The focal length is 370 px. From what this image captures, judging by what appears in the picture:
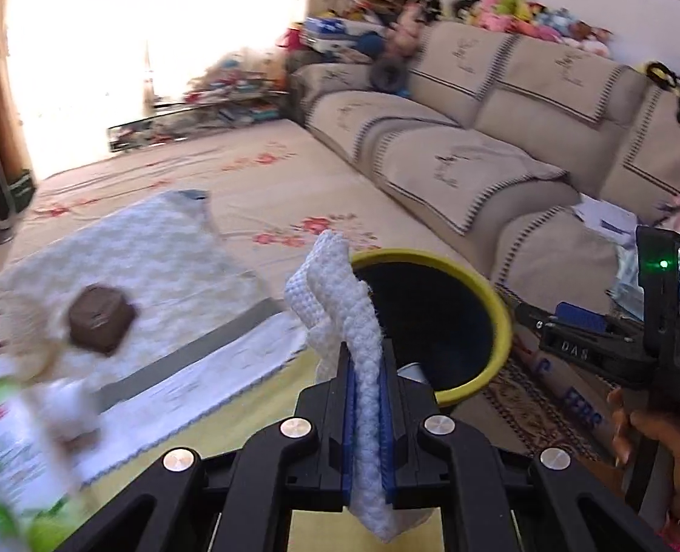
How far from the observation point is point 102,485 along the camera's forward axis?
207mm

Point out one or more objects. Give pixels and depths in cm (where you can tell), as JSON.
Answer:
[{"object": "crumpled white paper towel", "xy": [347, 308]}, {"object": "brown wallet", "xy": [98, 320], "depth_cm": 29.5}, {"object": "blurred green-white pack", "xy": [14, 465]}]

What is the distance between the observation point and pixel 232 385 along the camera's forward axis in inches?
11.43

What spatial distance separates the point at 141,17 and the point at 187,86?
0.665 meters

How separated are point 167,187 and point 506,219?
150.3cm

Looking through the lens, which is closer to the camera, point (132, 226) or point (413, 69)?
point (132, 226)

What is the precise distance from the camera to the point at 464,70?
1.674 meters

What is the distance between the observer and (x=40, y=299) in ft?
1.108

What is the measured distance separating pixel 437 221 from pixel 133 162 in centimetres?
177.6

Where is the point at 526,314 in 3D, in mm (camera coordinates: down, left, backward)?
(34, -156, -284)

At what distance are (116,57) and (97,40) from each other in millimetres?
214

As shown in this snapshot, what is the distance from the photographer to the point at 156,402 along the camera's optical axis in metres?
0.270

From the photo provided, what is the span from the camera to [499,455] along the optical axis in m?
0.068

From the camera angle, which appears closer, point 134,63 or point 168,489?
point 168,489

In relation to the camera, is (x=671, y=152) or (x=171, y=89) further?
(x=171, y=89)

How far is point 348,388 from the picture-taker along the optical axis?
3.93 inches

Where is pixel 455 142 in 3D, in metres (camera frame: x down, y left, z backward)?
(-0.521, -0.447, -1.338)

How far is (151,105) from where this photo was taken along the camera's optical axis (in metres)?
2.240
